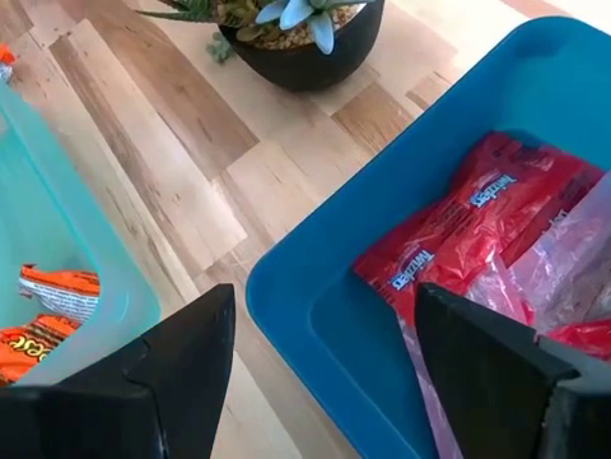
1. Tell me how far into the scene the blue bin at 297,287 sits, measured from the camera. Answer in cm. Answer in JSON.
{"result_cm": 20.7}
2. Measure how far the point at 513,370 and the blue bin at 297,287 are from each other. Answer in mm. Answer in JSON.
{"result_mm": 144}
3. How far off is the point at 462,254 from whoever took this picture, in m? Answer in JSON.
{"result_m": 0.201}
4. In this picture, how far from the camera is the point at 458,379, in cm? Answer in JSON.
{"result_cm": 8.5}
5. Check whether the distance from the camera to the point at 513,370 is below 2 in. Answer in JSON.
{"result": false}
